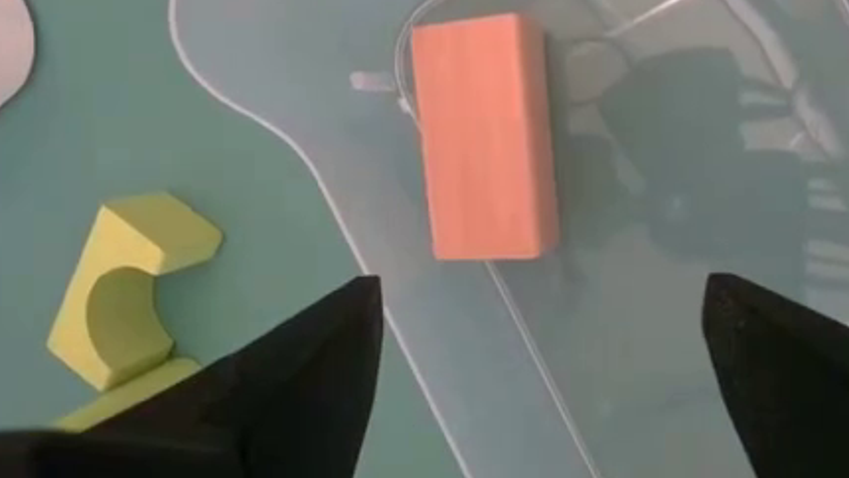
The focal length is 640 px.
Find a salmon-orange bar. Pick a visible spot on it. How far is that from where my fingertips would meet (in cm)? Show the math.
Where the fingertips would meet: at (539, 301), depth ~ 10.9 cm
Salmon-orange bar: at (480, 137), depth ~ 15.8 cm
Forward = object depth - fingertip depth = 15.8 - 10.9 = 4.9 cm
Right of the fingertips ~ -1.0 cm
Down from the fingertips ~ -3.2 cm
Straight-line distance = sqrt(forward**2 + right**2 + down**2) = sqrt(4.9**2 + (-1.0)**2 + (-3.2)**2) = 5.9 cm
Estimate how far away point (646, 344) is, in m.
0.191
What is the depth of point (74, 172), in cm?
25.1
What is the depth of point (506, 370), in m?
0.205
